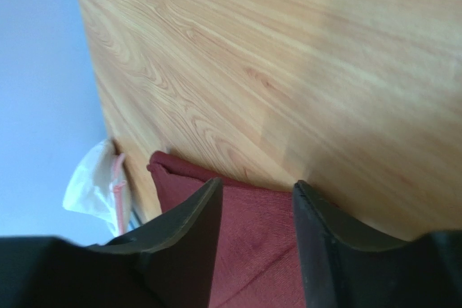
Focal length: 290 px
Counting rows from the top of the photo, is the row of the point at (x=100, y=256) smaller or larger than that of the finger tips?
Larger.
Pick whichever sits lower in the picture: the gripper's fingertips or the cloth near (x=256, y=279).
The cloth near (x=256, y=279).
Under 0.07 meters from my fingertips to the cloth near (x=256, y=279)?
No.
